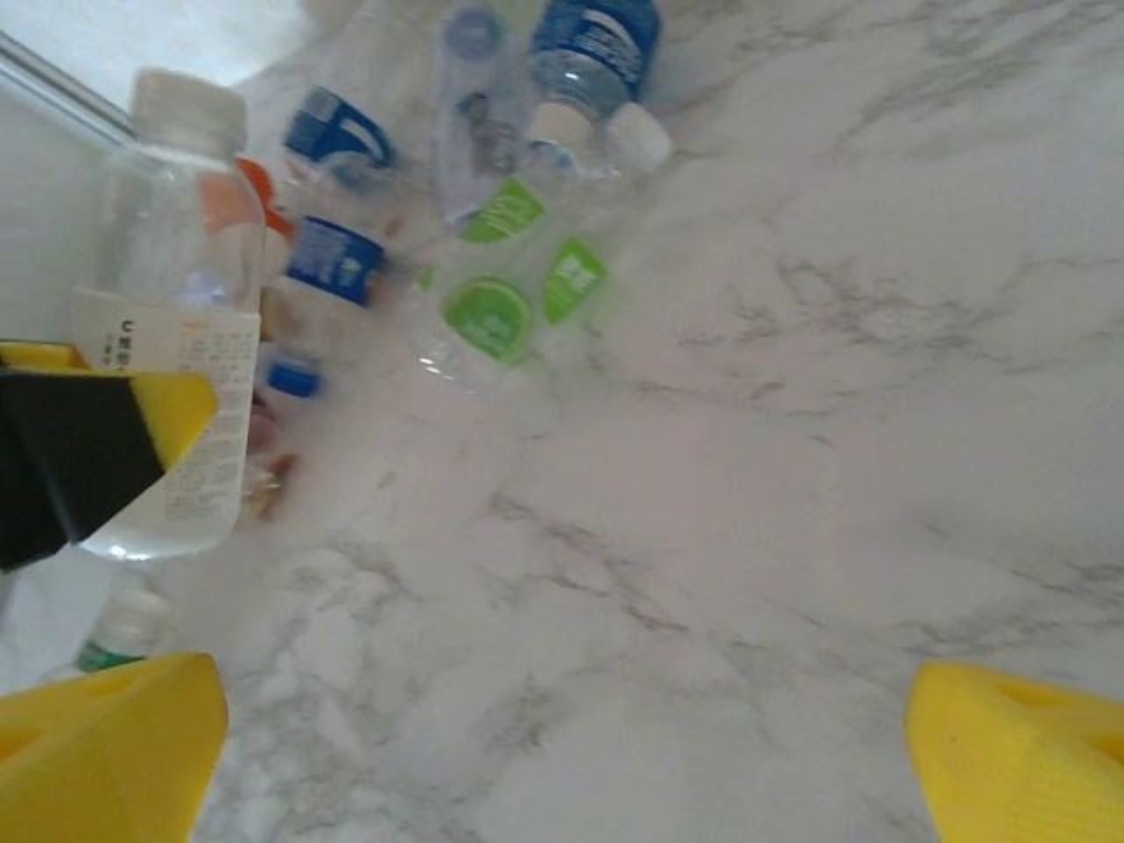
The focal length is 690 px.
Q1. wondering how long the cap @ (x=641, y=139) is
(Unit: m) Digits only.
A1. 0.033

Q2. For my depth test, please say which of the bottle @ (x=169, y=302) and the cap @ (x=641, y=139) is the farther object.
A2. cap

